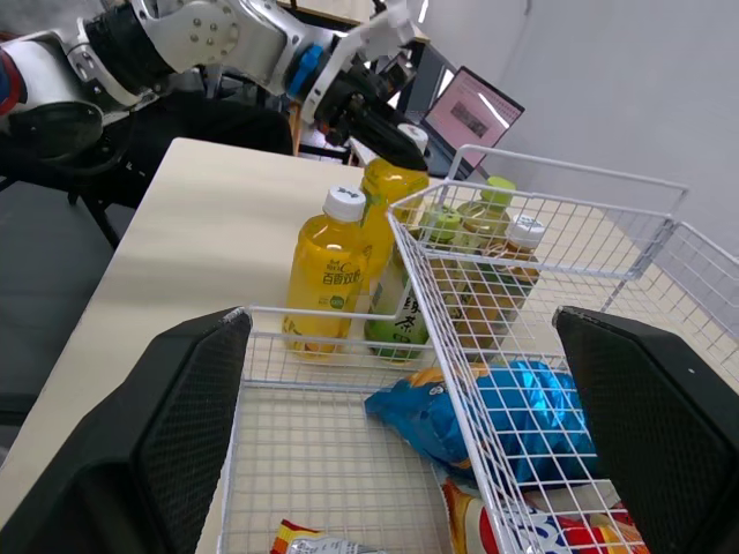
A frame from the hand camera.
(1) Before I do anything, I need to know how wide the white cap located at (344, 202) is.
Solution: approx. 2.7 cm
